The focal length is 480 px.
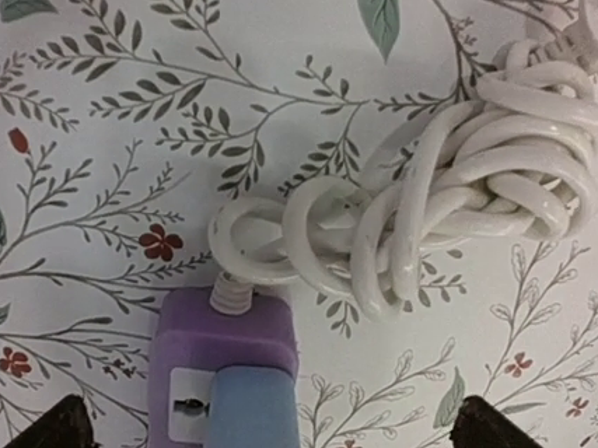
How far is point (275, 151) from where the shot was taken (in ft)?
0.525

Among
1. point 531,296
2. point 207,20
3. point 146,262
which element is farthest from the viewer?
point 531,296

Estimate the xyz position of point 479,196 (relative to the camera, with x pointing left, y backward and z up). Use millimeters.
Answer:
(-54, -136, 7)

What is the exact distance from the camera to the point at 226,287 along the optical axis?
0.156 meters

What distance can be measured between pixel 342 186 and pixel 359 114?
0.027 metres

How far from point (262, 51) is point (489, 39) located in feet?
0.271

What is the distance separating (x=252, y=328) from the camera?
0.151m

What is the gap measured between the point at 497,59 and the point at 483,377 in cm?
13.7

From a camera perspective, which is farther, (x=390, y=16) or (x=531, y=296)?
(x=531, y=296)

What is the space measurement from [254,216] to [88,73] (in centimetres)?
7.5

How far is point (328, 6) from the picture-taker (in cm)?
14.7

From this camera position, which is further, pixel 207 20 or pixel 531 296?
pixel 531 296

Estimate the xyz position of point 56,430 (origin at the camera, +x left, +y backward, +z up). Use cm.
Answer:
(4.5, -7.8, -4.0)

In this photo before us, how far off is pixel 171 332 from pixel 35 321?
71mm

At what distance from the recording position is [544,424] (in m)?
0.219

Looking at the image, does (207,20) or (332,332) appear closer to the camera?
(207,20)

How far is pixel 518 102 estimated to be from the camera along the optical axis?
0.127 meters

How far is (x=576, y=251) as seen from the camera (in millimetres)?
187

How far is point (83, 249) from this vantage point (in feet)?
0.535

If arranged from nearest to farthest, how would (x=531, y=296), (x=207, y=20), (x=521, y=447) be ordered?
(x=521, y=447) < (x=207, y=20) < (x=531, y=296)

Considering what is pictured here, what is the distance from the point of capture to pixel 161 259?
16.7 centimetres

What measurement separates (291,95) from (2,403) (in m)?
0.187

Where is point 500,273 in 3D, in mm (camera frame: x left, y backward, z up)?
(-83, -185, -21)
